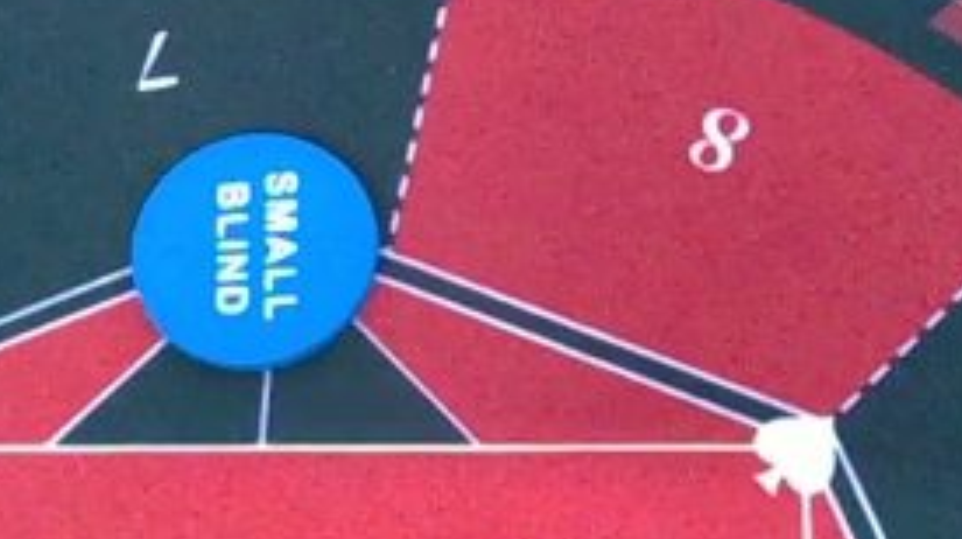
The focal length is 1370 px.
Edge to edge, the blue round disc at (257, 236) spans 49 mm.
Relative to the camera, the blue round disc at (257, 236) sits at a depth of 267 mm.
